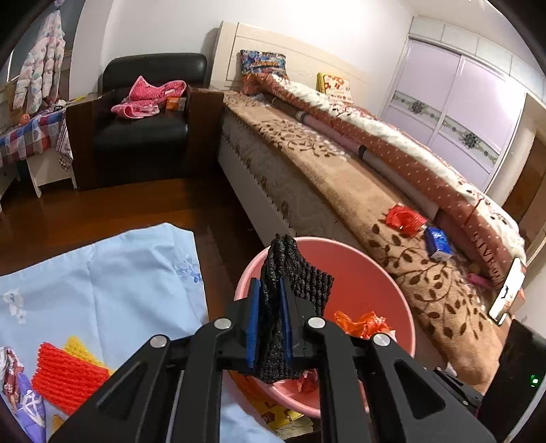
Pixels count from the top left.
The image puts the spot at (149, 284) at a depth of 7.7 in.
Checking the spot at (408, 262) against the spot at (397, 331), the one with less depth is the spot at (397, 331).
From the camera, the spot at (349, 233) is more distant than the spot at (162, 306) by 9.6 in.
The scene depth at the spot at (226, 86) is 52.2 in.
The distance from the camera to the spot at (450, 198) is 14.6 in.
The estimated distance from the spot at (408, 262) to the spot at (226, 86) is 65.3 in.
